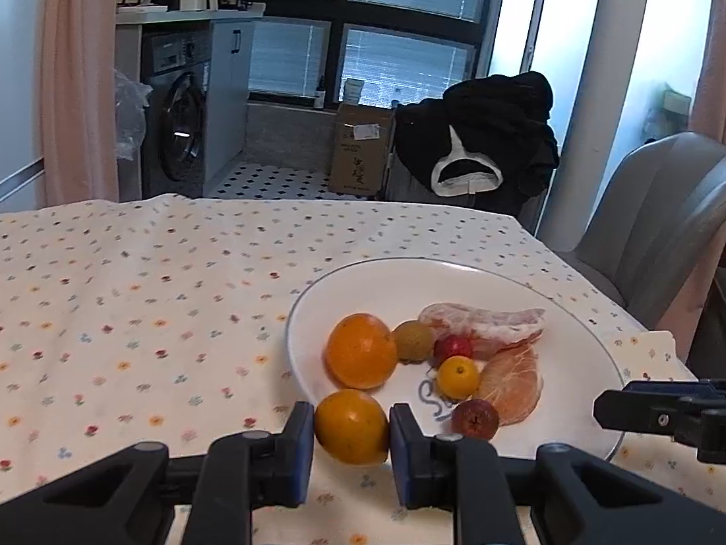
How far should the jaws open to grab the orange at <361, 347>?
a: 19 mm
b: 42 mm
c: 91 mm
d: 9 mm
b

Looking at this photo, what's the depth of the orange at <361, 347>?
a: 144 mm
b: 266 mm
b

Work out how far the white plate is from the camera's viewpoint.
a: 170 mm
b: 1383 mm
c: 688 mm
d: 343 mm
d

